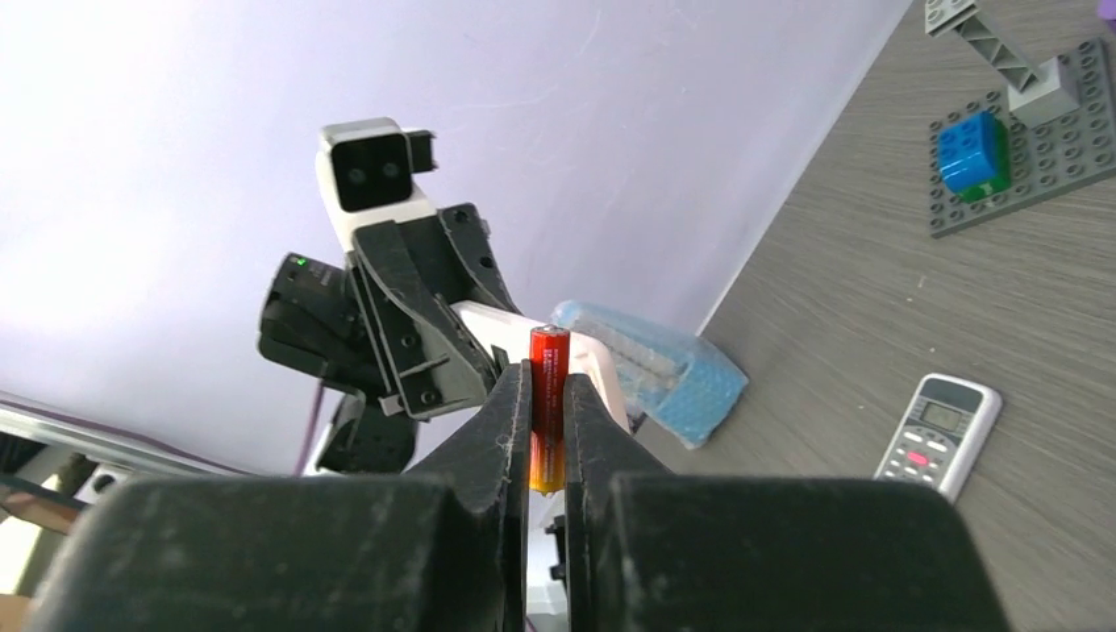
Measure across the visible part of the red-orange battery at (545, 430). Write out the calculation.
Physical span ~ 4.0 cm
Edges: (543, 493), (550, 326)
Span in the image = sqrt((550 - 543)**2 + (493 - 326)**2) = 167 px
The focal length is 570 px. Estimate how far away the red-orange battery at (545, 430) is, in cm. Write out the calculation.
Depth = focal length * physical span / span in the image = 570 * 4.0 / 167 = 13.7 cm
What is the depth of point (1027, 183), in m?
0.43
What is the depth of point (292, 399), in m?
0.75
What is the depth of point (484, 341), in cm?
22.9
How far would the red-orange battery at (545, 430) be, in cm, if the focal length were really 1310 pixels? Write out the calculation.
Depth = focal length * physical span / span in the image = 1310 * 4.0 / 167 = 31.4 cm
